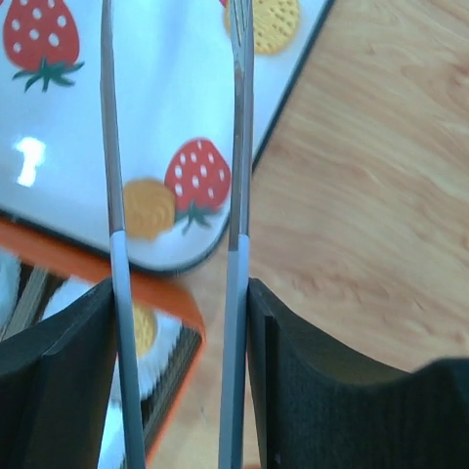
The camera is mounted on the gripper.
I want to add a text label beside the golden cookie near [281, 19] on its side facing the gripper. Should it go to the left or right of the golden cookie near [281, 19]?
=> Left.
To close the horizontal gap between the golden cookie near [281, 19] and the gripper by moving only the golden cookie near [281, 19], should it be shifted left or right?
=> Left.
